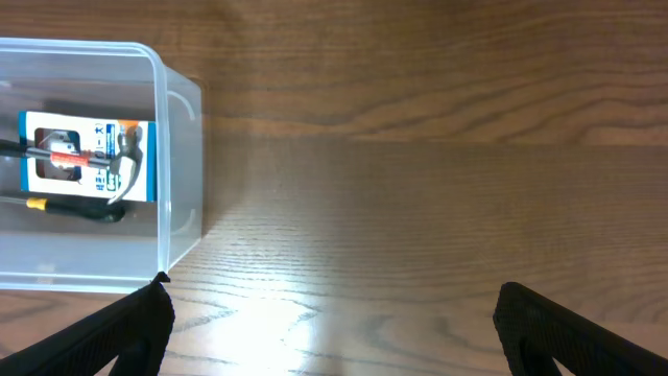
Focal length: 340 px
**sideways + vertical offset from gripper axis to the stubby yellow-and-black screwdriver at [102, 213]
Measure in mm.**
left 230 mm and down 93 mm

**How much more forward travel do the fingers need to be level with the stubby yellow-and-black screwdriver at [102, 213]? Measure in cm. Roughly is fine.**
22 cm

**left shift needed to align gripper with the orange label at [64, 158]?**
yep

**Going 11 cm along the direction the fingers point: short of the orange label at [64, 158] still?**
yep

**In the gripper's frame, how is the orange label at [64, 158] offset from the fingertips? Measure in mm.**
left 252 mm, down 35 mm and forward 223 mm

